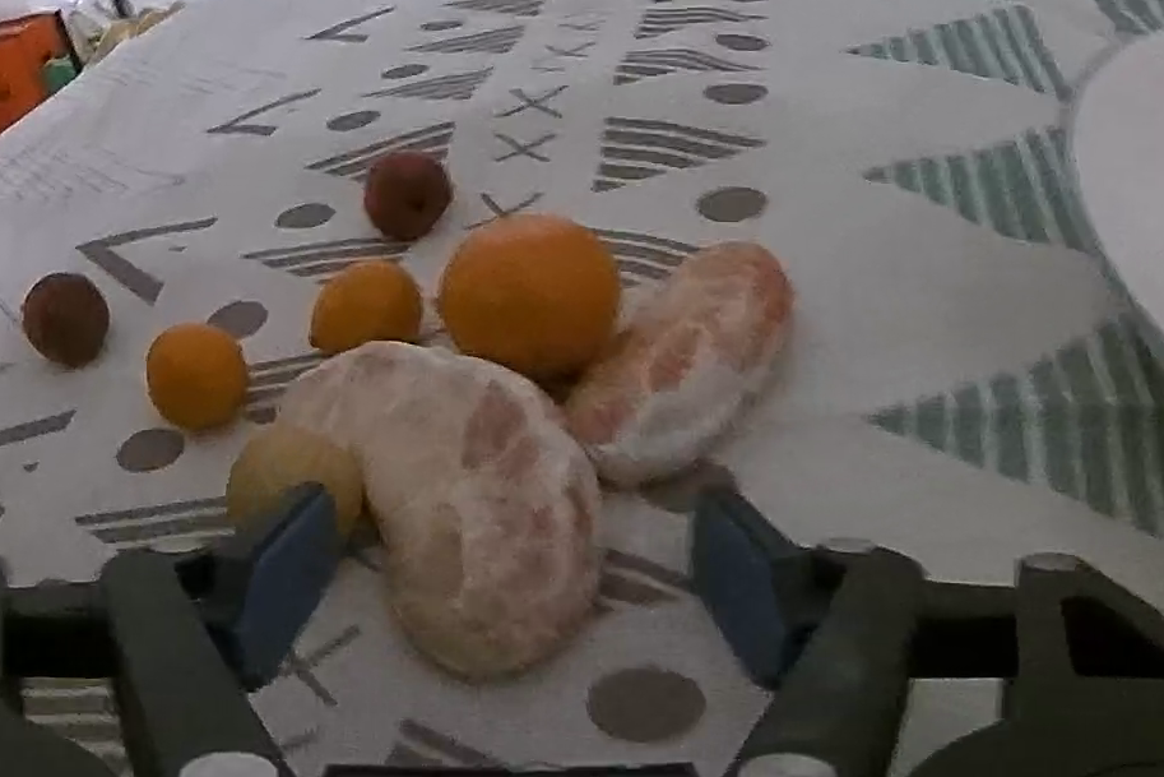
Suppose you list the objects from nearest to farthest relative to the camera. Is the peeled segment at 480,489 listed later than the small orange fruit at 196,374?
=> no
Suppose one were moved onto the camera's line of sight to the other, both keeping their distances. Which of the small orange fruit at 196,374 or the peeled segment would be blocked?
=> the small orange fruit
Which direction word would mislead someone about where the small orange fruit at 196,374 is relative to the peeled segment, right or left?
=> right
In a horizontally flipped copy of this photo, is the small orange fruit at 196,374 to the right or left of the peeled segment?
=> right
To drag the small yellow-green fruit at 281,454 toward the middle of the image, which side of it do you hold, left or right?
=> right
